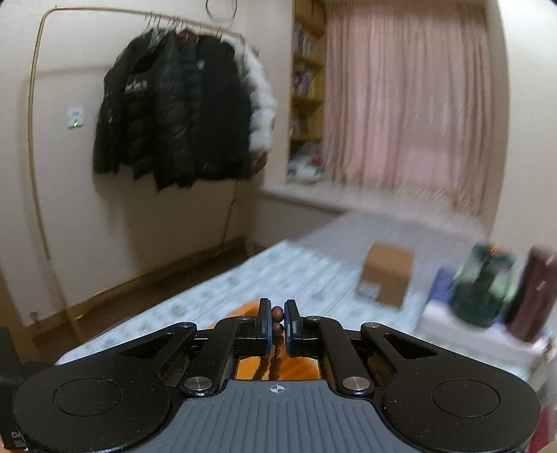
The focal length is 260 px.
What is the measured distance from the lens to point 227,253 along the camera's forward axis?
6.509 feet

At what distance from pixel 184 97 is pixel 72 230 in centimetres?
89.2

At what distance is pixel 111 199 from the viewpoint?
1225 mm

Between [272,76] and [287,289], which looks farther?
[272,76]

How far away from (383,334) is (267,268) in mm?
673

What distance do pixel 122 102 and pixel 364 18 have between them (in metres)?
2.16

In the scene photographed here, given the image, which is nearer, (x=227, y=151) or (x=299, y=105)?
(x=227, y=151)

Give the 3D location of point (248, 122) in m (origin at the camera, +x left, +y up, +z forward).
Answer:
(0.132, 0.461, 1.131)

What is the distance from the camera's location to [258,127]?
3.774 ft

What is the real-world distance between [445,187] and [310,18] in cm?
182.2

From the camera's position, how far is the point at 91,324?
1.13 meters

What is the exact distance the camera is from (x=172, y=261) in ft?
5.41

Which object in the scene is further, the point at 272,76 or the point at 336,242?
the point at 272,76

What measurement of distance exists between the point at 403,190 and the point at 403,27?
145.8 centimetres

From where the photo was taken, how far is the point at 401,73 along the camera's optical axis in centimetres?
178.8

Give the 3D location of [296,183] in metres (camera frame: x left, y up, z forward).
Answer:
(-0.141, 0.333, 2.080)

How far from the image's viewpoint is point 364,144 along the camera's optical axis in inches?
82.52

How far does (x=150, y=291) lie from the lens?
1476 millimetres

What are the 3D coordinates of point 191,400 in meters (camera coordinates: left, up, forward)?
(0.019, -0.038, 0.048)

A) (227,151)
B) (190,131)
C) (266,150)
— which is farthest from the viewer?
(266,150)

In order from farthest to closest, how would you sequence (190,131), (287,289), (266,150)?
(266,150) > (190,131) > (287,289)

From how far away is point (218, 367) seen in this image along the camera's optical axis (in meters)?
0.06

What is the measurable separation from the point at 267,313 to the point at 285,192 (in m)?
1.71
